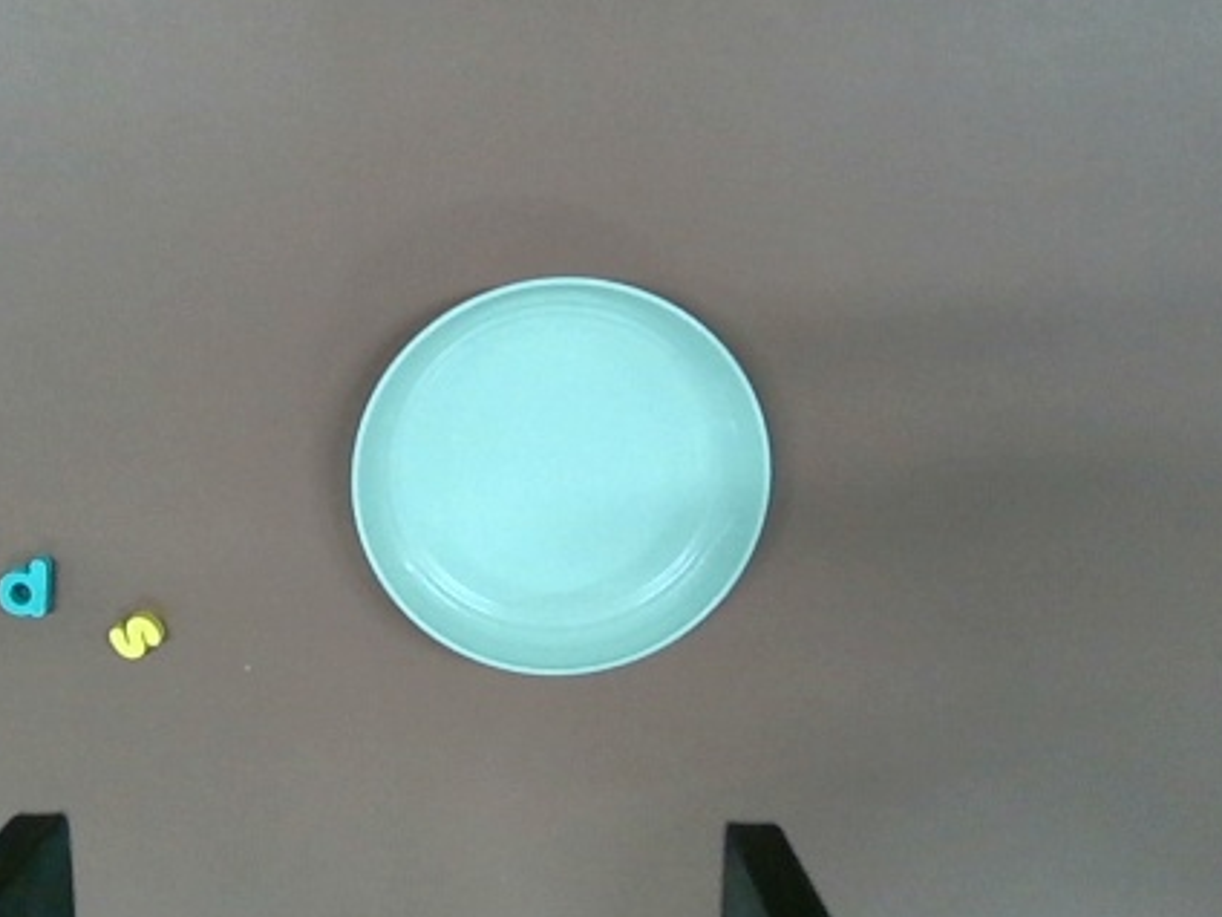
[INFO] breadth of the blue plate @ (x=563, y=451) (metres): 0.199
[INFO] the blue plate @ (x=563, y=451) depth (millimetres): 548
